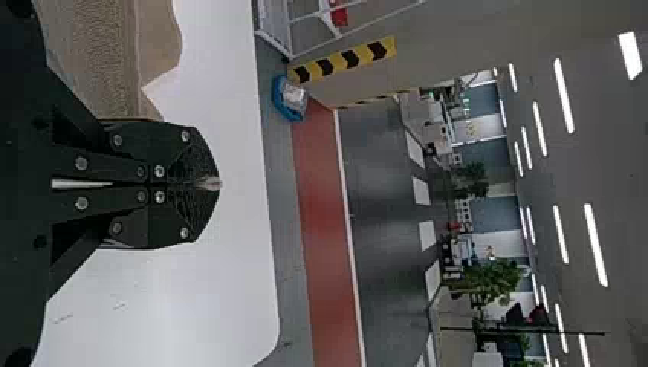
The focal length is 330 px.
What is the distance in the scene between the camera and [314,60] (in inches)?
91.25

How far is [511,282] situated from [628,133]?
220.09 inches

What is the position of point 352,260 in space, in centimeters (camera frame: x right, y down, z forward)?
(21.6, 73.0, 308.4)

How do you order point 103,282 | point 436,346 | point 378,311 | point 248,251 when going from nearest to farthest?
point 103,282
point 248,251
point 378,311
point 436,346

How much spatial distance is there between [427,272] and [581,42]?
4911 millimetres

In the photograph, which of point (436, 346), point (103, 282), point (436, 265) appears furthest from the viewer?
point (436, 265)

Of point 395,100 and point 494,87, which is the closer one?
point 395,100

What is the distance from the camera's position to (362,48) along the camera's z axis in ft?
7.143

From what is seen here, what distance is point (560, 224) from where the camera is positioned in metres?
6.993

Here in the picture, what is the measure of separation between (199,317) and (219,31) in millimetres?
432

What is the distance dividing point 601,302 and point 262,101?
6119mm

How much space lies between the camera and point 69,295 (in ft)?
0.960

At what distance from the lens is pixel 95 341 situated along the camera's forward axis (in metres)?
0.306

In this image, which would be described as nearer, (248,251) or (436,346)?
(248,251)

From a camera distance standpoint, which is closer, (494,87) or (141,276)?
(141,276)

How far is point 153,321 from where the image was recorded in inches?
14.17

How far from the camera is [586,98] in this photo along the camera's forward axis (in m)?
4.502

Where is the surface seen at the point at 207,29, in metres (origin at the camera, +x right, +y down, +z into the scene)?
(-0.188, -0.235, 0.510)

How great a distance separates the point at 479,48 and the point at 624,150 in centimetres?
275.7

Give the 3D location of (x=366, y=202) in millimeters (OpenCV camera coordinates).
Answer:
(415, 231, 3735)

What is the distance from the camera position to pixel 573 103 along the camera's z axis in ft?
16.568

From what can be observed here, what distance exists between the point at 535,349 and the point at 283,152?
12311 millimetres

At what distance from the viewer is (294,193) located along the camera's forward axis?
2311mm
